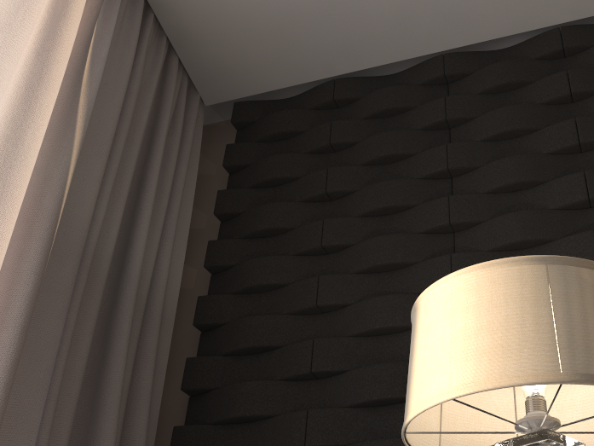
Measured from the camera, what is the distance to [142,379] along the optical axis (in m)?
2.17

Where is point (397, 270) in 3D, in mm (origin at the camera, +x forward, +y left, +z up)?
(2148, -288, -138)

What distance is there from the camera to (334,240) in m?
2.27

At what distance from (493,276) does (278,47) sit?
5.21ft

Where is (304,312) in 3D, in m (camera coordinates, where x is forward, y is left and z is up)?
(2.20, -0.02, -0.26)

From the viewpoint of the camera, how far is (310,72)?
2.66 metres

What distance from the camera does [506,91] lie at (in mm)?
2338

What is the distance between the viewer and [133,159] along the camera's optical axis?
229 centimetres

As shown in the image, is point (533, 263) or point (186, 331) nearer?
point (533, 263)

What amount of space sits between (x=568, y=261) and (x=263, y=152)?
160cm

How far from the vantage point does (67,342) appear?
1852 millimetres

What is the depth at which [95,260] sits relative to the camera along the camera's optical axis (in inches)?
81.8

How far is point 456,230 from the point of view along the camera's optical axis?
2.14 m

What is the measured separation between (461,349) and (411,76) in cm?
156

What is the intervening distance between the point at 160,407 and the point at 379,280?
0.75 metres

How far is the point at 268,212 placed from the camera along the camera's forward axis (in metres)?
2.44

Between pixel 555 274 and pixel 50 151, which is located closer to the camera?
pixel 555 274

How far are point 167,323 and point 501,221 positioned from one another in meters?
1.04

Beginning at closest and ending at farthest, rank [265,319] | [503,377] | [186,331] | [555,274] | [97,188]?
1. [503,377]
2. [555,274]
3. [97,188]
4. [265,319]
5. [186,331]

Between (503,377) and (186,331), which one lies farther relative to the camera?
(186,331)

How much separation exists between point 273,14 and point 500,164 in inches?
35.2

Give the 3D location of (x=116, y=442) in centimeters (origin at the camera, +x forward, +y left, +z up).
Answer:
(201, 44, -55)

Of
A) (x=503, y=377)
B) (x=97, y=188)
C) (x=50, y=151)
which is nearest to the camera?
(x=503, y=377)
